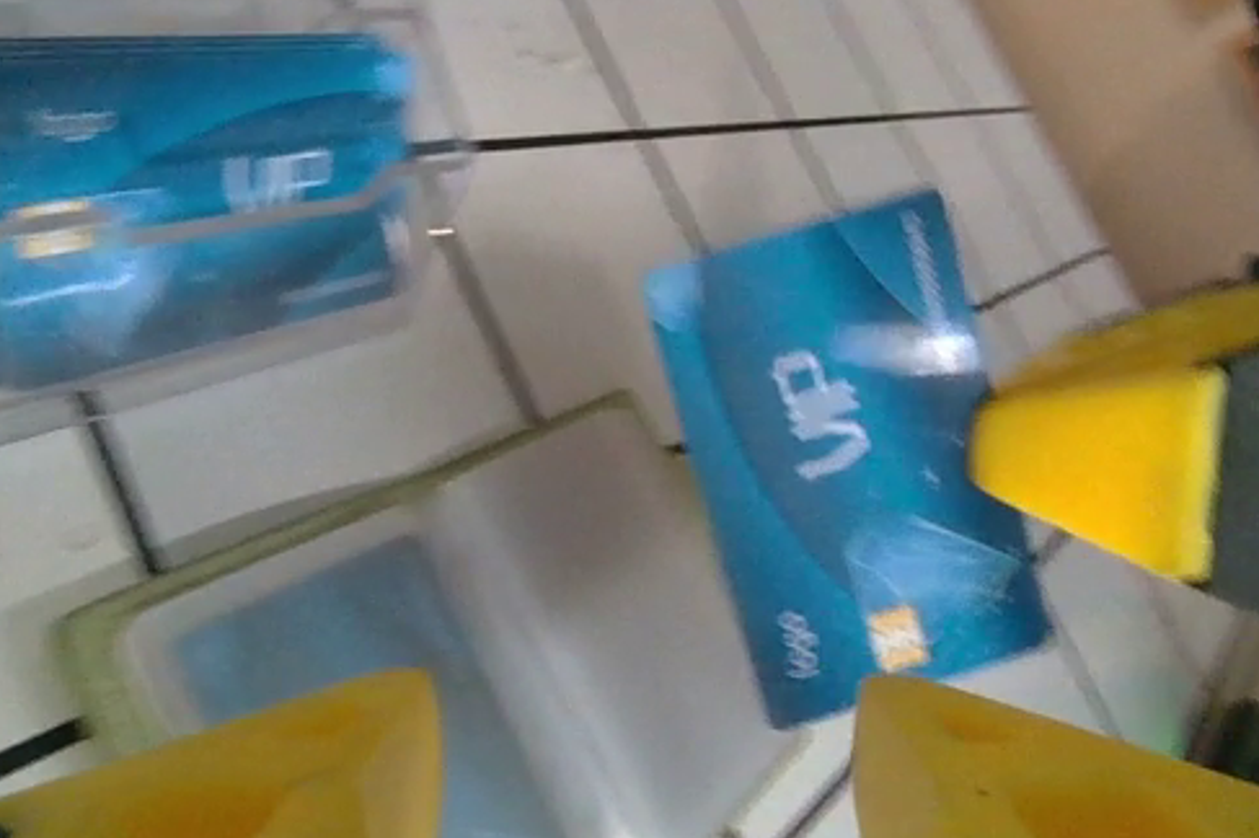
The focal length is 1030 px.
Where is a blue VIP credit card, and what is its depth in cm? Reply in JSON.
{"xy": [820, 345], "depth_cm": 17.2}
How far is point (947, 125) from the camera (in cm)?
53.3
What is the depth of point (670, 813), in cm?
22.2
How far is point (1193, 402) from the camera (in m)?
0.150
